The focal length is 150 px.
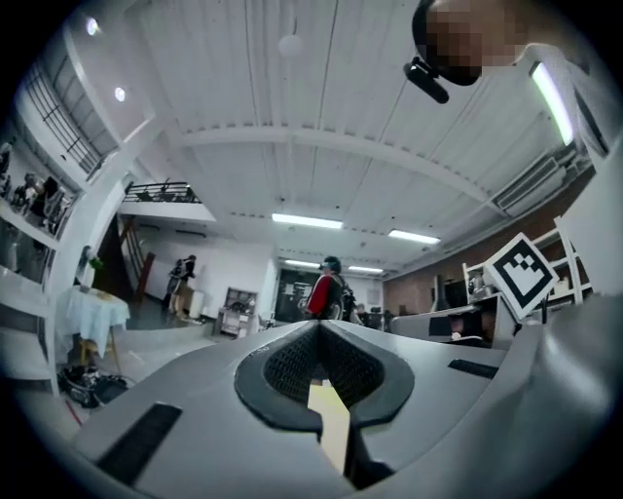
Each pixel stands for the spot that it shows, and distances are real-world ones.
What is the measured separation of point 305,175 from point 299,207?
0.86 meters

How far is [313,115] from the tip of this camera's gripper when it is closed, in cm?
205.6

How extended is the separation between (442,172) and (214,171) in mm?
3778

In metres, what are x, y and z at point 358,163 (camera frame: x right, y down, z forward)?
(0.600, -1.279, 1.956)

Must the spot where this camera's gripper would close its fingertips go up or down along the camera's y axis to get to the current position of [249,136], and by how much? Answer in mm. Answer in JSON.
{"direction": "up", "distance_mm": 1470}

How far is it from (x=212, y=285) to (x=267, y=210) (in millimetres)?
2999

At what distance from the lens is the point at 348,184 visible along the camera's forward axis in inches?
93.36

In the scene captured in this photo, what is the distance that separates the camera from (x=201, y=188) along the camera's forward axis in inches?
94.08

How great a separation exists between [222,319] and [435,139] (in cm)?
595.8

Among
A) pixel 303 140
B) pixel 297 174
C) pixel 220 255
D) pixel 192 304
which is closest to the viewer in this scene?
pixel 303 140

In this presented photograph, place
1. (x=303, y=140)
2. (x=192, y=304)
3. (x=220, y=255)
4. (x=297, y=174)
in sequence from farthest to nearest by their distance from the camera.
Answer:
(x=220, y=255), (x=192, y=304), (x=297, y=174), (x=303, y=140)

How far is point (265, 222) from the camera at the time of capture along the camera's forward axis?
148.49 inches

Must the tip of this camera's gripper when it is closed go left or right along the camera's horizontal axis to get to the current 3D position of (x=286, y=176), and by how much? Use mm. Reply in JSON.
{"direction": "left", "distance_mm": 529}

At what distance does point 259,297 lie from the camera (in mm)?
4183

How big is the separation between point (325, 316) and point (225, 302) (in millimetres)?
3967

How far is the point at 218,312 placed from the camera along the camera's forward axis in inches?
141.89

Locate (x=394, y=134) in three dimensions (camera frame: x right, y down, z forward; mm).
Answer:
(959, -1441, 1452)

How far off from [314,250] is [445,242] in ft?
14.42

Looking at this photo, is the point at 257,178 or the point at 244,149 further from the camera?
the point at 257,178

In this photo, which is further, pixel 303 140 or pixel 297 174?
pixel 297 174

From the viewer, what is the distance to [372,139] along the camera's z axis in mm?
1581

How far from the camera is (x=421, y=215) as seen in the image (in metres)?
2.88

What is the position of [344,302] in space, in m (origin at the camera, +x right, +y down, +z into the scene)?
(0.254, 0.504, 1.372)

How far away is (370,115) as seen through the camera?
1.29 meters

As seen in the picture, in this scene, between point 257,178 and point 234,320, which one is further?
point 234,320

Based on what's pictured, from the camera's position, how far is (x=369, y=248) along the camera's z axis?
15.403ft

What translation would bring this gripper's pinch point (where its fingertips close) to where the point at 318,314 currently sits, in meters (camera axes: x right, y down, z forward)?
(0.002, 0.536, 1.190)
